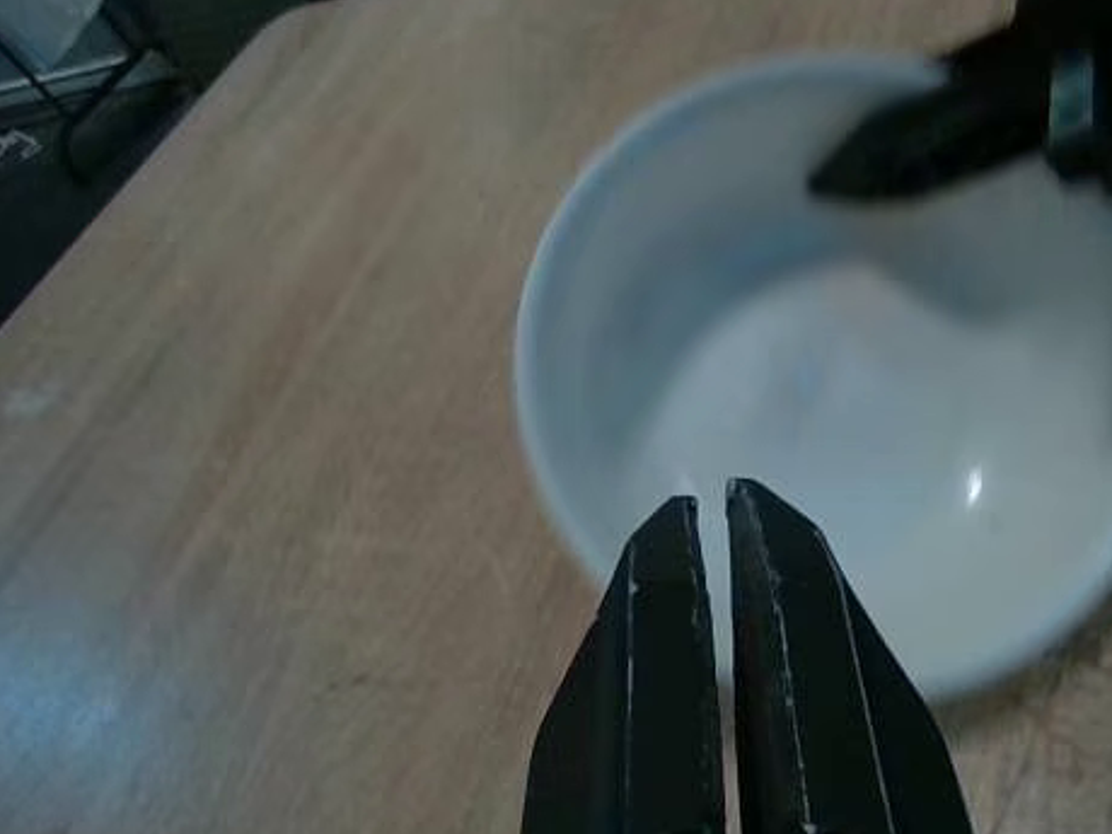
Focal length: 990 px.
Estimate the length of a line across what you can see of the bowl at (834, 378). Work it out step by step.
True span ≈ 14.7 cm
Edge pixels: (577, 184), (1111, 587)
Apparent span = √((1111 - 577)² + (587 - 184)²) = 669 px
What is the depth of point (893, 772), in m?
0.069
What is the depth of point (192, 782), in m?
0.268
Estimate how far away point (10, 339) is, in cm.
47.0
